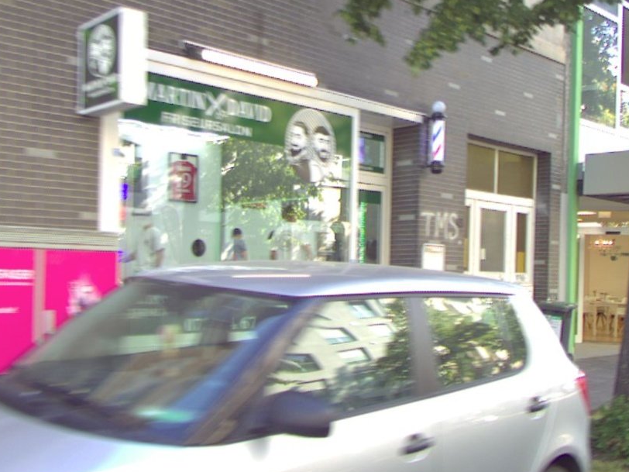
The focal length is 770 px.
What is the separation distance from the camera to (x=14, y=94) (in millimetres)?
6044

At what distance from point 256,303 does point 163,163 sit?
10.5 metres

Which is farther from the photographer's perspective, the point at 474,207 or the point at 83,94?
the point at 474,207

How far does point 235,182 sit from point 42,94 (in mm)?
7405

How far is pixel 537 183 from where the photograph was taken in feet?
40.1

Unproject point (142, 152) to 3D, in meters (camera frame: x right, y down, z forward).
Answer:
(-2.87, -1.33, 12.63)

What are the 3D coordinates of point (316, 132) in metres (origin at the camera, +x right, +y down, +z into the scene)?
(0.01, -1.07, 8.41)

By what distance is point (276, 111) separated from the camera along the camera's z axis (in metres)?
8.02

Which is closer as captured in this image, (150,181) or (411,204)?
(411,204)

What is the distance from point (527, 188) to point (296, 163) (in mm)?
5522

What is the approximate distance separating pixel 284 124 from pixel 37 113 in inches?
108

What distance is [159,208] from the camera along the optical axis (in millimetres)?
12826

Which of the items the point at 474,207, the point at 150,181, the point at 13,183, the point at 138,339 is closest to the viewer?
the point at 138,339

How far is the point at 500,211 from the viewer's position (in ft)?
42.3

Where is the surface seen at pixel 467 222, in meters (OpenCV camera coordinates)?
(2.02, -0.16, 10.47)

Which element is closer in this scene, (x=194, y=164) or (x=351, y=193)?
(x=351, y=193)

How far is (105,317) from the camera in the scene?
3.18 m

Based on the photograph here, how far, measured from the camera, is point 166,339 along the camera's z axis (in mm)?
2816

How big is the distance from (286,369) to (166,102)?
11.6 feet

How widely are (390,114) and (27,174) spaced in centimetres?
504

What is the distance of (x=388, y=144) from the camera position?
1004 centimetres

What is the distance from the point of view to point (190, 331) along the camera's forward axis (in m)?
2.82

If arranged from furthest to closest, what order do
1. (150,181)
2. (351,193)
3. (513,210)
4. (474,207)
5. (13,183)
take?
(150,181) > (513,210) > (474,207) > (351,193) > (13,183)
